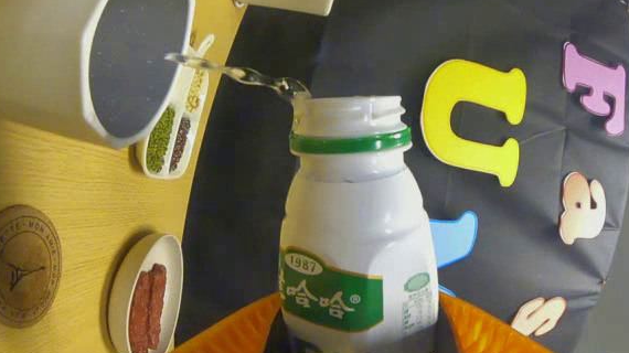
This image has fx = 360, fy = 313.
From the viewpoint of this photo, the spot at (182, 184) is 67 cm away.
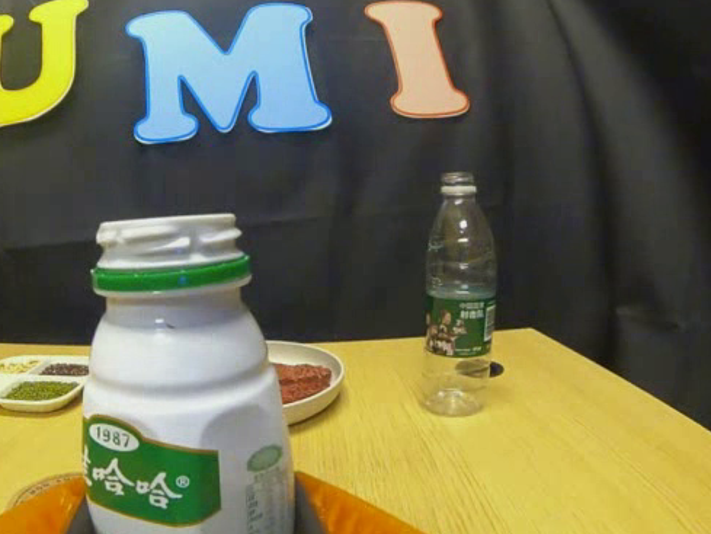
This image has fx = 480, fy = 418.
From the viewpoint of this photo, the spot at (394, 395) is 48 cm away.
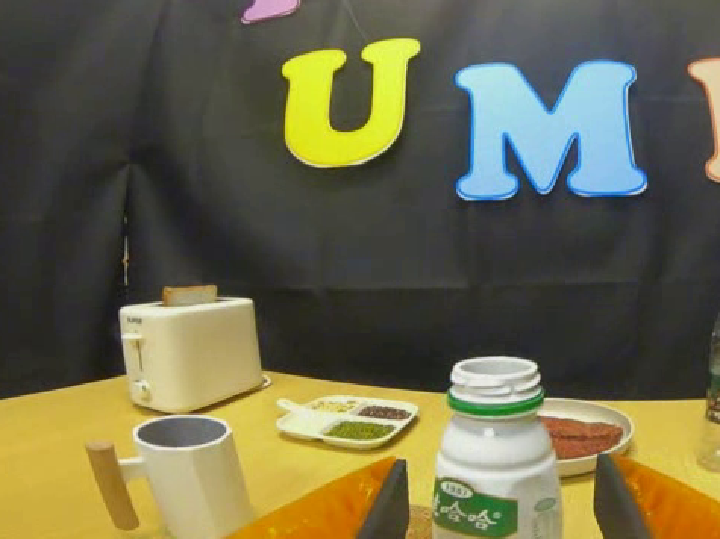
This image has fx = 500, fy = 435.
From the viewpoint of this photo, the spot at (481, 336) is 98 cm away.
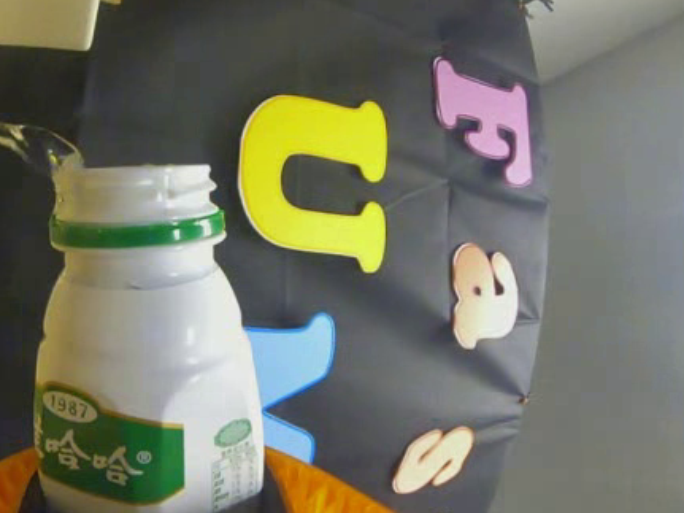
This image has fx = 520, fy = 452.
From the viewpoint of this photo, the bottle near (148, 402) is 9 cm away.
